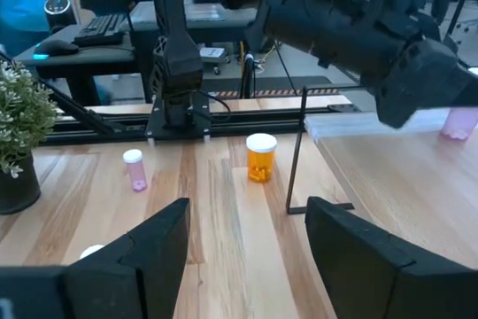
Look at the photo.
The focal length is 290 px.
(1) What distance is the pink white-capped bottle located at (x=133, y=155) from the robot's fingertips?
A: 22.8 cm
B: 33.8 cm
Solution: B
(2) whats the distance to the small orange medicine bottle located at (x=260, y=142) from the gripper fingers
A: 20.7 cm
B: 32.8 cm
C: 8.2 cm
D: 13.0 cm
Solution: B
